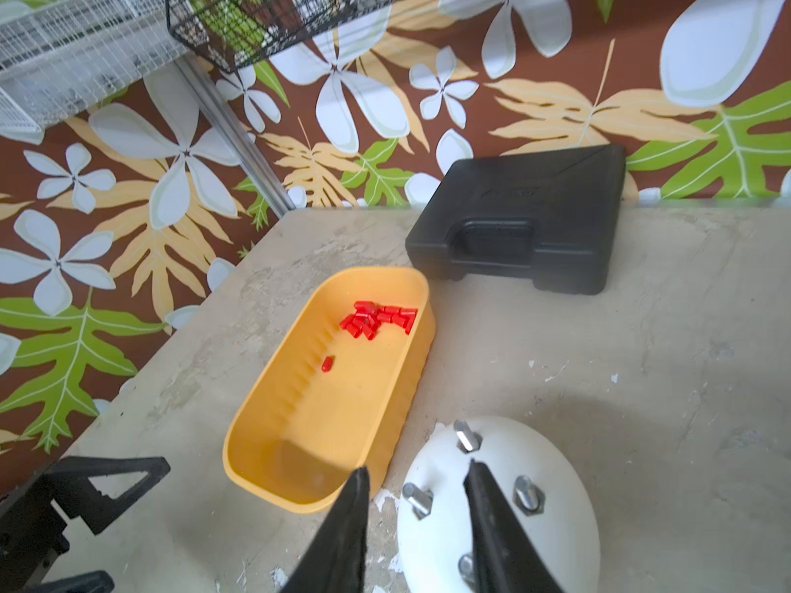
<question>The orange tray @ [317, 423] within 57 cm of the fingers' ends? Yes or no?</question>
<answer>Yes</answer>
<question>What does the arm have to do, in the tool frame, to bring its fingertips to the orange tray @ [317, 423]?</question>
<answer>Left 11.3 cm, down 19.8 cm, forward 21.1 cm</answer>
